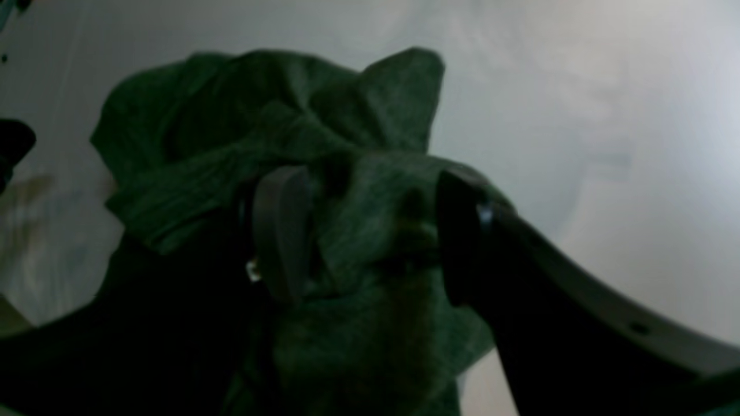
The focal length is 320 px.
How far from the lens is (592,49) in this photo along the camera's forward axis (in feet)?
0.497

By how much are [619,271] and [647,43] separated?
0.106 m

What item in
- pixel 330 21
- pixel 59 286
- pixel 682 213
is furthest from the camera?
pixel 59 286

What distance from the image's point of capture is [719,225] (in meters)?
0.129

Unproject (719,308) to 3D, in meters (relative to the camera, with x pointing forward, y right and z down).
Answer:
(0.126, 0.142, 0.041)

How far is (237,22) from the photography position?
0.225 m

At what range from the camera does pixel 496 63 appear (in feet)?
0.541

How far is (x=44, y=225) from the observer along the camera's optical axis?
288 mm

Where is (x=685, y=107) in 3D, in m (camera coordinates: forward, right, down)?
(0.137, 0.138, -0.044)

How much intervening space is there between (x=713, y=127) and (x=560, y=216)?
0.237ft

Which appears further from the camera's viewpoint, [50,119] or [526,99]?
[50,119]

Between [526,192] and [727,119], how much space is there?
86mm

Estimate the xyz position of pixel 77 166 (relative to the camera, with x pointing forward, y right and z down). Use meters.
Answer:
(0.278, -0.260, -0.037)

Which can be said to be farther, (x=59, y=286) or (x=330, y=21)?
(x=59, y=286)

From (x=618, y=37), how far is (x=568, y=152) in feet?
0.196

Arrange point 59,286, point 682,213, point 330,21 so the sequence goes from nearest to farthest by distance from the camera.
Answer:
point 682,213 < point 330,21 < point 59,286

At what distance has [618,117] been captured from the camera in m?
0.145

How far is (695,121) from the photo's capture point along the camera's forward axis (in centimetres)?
13.6

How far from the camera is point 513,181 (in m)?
0.155

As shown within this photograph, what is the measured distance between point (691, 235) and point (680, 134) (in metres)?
0.044

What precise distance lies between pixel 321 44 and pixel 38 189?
12.18 inches

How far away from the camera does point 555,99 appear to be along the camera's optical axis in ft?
0.506
